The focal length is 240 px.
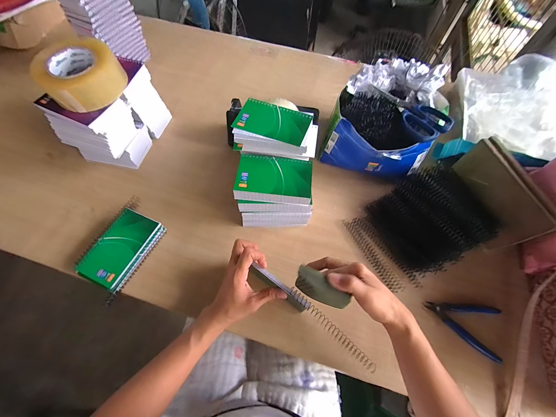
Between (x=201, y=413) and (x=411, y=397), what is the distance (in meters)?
0.366

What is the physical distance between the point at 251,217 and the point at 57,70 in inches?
17.63

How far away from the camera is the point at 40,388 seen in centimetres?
111.7

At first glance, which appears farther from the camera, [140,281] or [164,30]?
[164,30]

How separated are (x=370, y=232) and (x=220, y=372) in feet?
1.404

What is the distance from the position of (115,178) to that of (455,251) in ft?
2.309

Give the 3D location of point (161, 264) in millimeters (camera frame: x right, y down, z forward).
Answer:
(-218, 105, 446)

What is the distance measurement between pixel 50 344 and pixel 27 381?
0.513ft

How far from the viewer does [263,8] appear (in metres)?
2.076

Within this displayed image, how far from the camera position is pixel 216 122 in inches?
25.99

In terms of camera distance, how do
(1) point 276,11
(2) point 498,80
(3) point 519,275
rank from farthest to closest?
1. (1) point 276,11
2. (2) point 498,80
3. (3) point 519,275

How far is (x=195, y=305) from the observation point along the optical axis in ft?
1.347

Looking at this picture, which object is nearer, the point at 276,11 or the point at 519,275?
the point at 519,275

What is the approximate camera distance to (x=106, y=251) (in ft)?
1.392

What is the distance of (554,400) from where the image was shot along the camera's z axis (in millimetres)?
368

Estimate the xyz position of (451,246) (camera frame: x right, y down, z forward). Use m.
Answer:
(0.309, 0.068, 0.424)

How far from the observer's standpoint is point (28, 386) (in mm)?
1121

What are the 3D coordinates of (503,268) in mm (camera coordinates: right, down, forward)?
(450, 119, 472)

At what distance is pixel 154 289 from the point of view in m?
0.425

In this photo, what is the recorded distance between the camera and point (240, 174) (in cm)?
41.0

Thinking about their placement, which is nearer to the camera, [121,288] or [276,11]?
[121,288]

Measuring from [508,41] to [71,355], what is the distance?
130.49 inches

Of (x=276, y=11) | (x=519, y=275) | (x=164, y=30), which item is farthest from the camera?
(x=276, y=11)
